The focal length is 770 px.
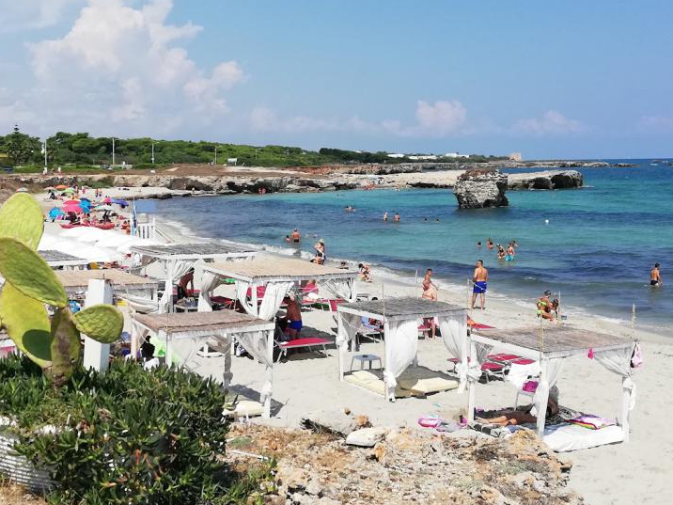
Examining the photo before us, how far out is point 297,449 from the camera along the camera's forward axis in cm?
824

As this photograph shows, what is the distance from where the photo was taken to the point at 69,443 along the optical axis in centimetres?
505

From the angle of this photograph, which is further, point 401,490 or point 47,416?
point 401,490

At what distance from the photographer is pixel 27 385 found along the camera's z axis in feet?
18.8

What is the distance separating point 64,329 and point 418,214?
5758cm

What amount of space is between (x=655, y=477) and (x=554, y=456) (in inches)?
70.8

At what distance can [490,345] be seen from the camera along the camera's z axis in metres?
11.5

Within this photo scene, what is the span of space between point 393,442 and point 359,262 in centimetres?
2577

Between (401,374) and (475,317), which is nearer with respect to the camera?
(401,374)

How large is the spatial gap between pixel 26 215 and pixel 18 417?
175cm

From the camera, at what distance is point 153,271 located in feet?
85.0

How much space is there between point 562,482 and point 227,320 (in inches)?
209

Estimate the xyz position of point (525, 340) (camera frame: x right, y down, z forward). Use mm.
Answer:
(2679, 1270, 11133)

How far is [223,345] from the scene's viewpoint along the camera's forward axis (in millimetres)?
11574

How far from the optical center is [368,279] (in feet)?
82.3

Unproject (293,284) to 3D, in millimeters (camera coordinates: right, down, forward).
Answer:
(-891, 667, 15781)

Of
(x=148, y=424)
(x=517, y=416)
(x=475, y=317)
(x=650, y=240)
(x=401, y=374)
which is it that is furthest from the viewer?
(x=650, y=240)

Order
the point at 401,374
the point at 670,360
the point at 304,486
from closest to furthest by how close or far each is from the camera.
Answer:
the point at 304,486
the point at 401,374
the point at 670,360

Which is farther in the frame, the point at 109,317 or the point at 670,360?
the point at 670,360

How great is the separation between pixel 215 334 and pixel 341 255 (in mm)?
26774

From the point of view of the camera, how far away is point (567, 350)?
10902 mm

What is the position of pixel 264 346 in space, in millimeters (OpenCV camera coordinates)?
(-1093, 1427, 11517)

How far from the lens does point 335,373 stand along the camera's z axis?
14287 mm
